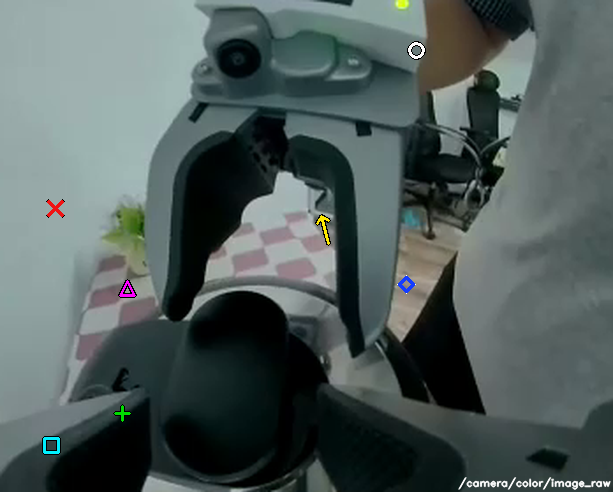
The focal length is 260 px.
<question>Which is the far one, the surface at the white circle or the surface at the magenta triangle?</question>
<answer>Farther: the surface at the magenta triangle</answer>
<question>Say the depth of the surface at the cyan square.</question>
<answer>Roughly 3 centimetres from the viewpoint.</answer>
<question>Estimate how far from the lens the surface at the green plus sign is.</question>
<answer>Approximately 6 centimetres.</answer>
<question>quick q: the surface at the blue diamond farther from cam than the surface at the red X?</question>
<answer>yep</answer>
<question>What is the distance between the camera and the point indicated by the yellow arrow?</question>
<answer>The depth is 204 centimetres.</answer>
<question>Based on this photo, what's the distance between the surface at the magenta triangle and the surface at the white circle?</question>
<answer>Roughly 63 centimetres in a straight line.</answer>
